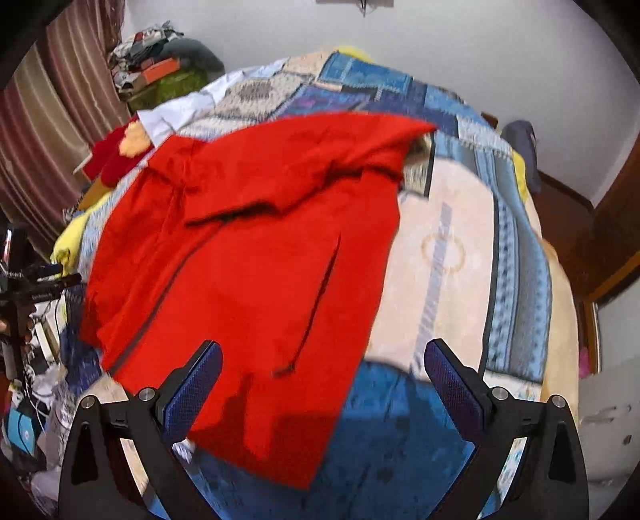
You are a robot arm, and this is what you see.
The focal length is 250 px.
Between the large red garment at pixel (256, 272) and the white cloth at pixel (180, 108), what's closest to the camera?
I'd say the large red garment.
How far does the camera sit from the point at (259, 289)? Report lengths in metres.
Maybe 0.22 metres.
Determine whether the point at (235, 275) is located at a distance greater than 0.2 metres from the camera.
Yes
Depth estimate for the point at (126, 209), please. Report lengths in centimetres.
Looks like 32 centimetres.
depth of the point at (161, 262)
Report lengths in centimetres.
It's 27 centimetres away.
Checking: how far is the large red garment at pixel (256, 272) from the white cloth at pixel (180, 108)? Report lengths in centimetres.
Just about 68 centimetres.
